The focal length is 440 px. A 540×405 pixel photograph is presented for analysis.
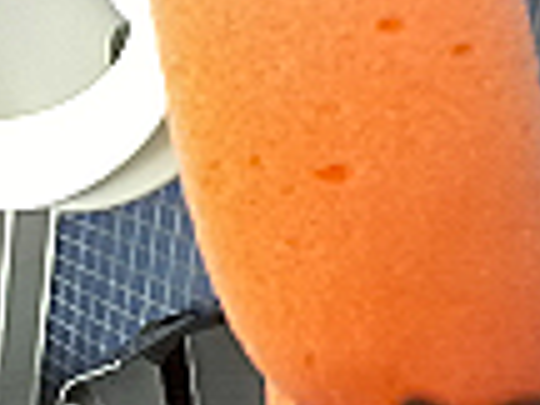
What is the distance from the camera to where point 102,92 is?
0.357 metres

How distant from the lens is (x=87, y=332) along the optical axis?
3.314 ft

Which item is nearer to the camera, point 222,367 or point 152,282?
point 222,367

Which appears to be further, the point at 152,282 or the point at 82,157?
the point at 152,282

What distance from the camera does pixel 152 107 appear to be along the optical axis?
1.112 feet

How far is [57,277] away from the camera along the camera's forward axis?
1.053 m

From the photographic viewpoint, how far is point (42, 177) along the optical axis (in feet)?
1.214

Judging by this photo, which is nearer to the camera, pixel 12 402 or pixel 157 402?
pixel 157 402

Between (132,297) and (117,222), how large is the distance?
16.2 cm

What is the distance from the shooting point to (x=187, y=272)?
2.775 feet

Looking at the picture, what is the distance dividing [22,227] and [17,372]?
0.379 m

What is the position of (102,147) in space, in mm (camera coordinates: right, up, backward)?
(-133, 44, -350)

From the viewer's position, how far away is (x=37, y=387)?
1.167m

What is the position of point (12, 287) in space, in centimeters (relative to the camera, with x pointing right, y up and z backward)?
(-61.8, -20.4, -106.1)

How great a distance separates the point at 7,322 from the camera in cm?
107.1

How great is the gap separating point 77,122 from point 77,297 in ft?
2.534

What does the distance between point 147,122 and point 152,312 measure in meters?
0.647

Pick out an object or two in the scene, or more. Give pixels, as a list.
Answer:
- orange sponge [372, 182]
